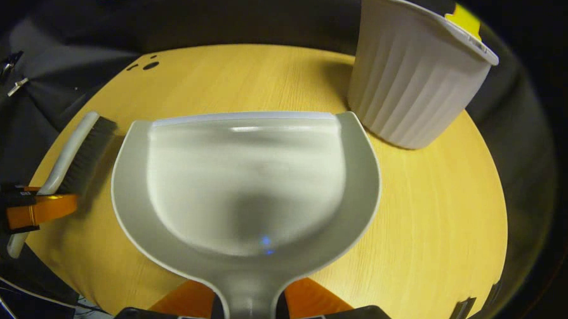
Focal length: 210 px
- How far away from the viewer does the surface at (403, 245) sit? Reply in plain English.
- 172 mm.
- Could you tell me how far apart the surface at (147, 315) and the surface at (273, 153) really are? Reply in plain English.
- Straight line: 158 mm.
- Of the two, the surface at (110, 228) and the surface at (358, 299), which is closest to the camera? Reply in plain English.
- Pretty sure it's the surface at (358, 299).
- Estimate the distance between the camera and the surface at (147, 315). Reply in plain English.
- The depth is 46 mm.
